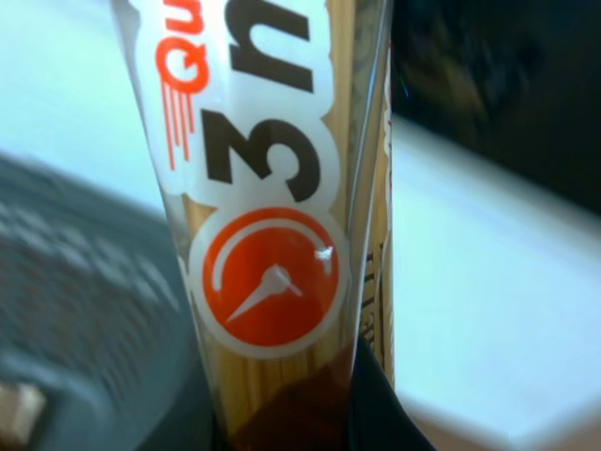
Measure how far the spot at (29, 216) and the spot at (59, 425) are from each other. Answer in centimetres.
22.9 cm
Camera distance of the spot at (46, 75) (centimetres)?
41.9 cm
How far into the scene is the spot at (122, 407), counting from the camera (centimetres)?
45.4 cm
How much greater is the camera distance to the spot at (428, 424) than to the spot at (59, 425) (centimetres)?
21.4 cm
